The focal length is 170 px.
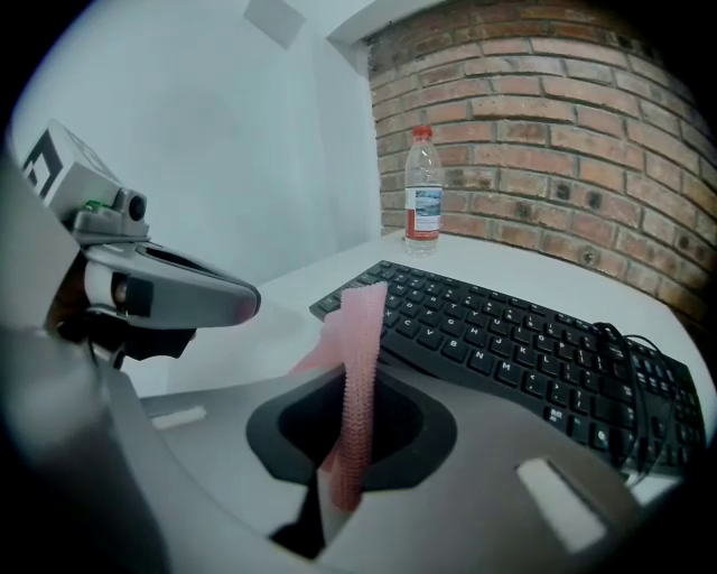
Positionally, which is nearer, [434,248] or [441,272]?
[441,272]

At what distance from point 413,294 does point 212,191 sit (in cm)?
45.5

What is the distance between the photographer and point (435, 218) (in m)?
0.266

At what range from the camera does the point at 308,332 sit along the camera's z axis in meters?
0.167

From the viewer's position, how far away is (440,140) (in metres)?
0.337

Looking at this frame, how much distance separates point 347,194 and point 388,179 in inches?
5.68

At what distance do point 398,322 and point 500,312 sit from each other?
9.1 cm

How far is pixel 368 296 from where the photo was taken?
0.102 m

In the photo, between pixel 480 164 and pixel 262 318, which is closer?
pixel 262 318

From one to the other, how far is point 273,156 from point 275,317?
15.36 inches

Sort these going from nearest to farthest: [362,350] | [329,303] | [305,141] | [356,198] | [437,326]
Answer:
[362,350]
[437,326]
[329,303]
[305,141]
[356,198]

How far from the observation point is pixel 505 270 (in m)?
0.232

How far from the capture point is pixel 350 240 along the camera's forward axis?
548 mm

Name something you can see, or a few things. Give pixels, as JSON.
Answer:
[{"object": "keyboard", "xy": [527, 348]}, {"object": "cloth", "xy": [362, 336]}]

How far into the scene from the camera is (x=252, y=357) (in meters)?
0.140

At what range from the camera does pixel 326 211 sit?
0.464 meters

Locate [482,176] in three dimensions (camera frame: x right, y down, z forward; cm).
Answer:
(29.2, -25.0, 31.2)

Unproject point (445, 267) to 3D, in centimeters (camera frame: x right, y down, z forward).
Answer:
(14.3, -2.3, 26.3)
